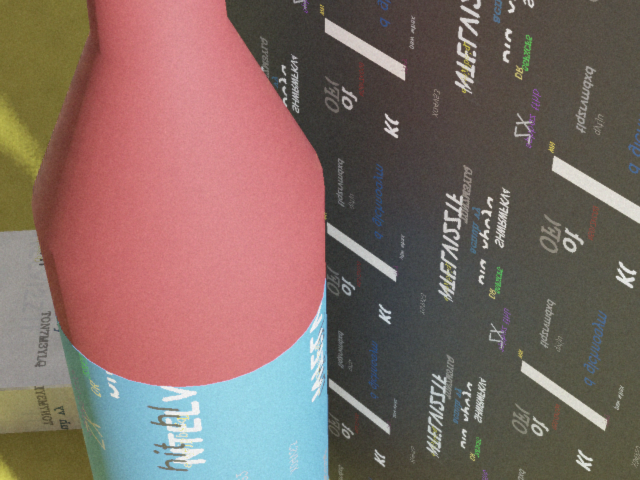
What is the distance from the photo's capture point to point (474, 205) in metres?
0.349

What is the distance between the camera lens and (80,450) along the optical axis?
1.701 feet

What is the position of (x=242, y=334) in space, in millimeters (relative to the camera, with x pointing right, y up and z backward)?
(-20, -24, -341)

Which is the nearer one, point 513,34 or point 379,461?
point 513,34

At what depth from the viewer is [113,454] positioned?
385 millimetres

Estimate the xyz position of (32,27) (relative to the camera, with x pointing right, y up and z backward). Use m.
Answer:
(-0.151, 0.111, -0.705)

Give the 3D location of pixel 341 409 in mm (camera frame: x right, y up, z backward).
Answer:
(7, -59, -468)

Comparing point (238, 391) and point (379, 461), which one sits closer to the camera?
point (238, 391)

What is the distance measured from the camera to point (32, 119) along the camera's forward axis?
65.4cm

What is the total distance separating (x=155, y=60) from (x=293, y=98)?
89 millimetres

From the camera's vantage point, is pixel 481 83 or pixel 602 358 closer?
pixel 481 83

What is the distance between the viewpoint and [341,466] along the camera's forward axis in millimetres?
493

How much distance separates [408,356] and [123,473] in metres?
0.093

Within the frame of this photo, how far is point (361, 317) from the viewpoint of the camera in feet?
1.390

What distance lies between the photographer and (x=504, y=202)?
0.339 m

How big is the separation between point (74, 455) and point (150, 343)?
194mm

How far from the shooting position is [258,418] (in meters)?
0.369

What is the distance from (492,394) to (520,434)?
0.047 ft

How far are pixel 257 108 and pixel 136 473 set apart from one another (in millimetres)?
123

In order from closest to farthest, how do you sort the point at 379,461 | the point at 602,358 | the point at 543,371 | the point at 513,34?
1. the point at 513,34
2. the point at 602,358
3. the point at 543,371
4. the point at 379,461

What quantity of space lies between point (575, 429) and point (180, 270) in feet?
0.400

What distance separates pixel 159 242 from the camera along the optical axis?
0.319m

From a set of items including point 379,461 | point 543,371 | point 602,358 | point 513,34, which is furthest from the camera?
point 379,461
